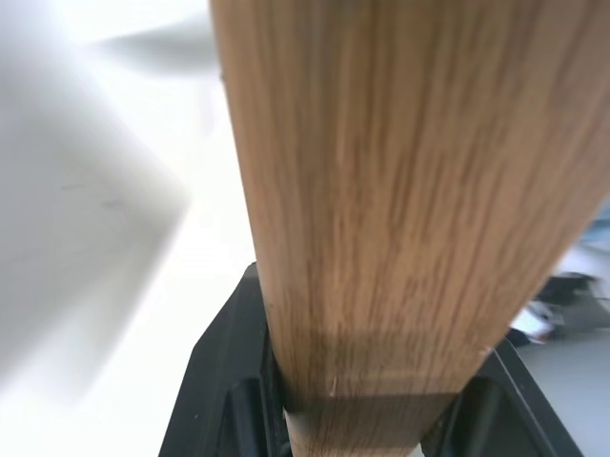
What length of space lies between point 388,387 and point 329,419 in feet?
0.044

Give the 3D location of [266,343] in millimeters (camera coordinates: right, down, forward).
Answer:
(-6, 19, 61)

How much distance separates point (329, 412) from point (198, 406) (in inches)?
0.86

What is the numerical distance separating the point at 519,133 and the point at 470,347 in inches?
1.26

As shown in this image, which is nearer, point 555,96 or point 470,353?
point 555,96

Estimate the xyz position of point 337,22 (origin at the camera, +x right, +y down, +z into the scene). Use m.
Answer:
(0.003, -0.017, 0.030)

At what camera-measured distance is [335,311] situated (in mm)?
49

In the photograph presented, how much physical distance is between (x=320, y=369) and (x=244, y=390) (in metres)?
0.012

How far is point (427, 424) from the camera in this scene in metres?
0.064

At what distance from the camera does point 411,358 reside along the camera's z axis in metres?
0.053

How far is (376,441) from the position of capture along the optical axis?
2.67 inches

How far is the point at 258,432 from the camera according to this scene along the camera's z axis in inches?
2.31

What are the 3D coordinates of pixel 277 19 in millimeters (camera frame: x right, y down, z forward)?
(-2, -17, 31)

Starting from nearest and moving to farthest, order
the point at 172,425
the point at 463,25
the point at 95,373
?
the point at 463,25
the point at 172,425
the point at 95,373

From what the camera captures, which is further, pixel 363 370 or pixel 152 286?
pixel 152 286

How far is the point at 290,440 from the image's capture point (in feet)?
0.250

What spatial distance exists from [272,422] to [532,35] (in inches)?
2.38

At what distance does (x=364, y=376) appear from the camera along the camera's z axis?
0.183 ft

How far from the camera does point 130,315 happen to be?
208 millimetres

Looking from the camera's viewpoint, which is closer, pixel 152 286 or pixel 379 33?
pixel 379 33

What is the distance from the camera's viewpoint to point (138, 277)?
0.218 m

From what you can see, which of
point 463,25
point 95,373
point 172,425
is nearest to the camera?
point 463,25
